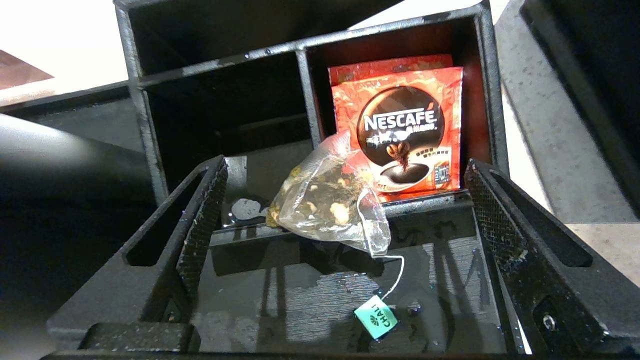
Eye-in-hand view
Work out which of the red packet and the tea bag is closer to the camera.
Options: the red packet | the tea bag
the tea bag
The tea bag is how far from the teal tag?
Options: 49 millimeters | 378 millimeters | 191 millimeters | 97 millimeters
97 millimeters
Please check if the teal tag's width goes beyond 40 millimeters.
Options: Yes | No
No
